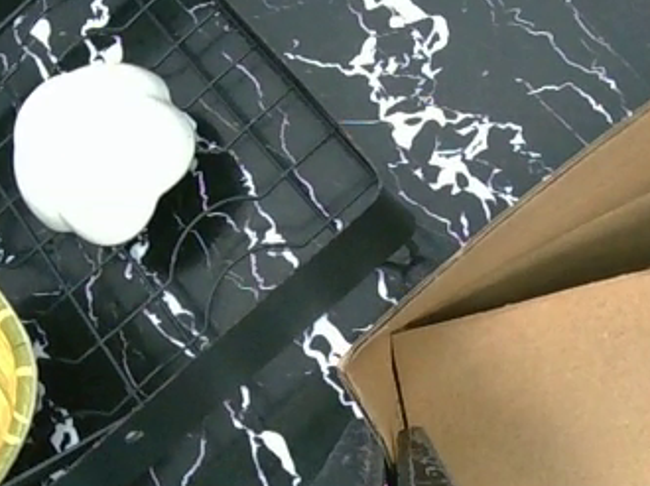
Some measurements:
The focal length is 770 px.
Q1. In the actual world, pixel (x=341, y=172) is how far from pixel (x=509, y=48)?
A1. 105 millimetres.

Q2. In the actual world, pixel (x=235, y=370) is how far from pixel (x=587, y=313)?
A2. 212 millimetres.

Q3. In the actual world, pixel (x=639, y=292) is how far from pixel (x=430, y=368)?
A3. 48 millimetres.

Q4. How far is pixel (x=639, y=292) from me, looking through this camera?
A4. 157 millimetres.

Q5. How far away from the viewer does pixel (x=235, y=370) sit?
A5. 343 millimetres.

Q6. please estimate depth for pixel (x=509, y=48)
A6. 390 millimetres.

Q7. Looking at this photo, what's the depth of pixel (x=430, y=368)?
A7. 166 millimetres.

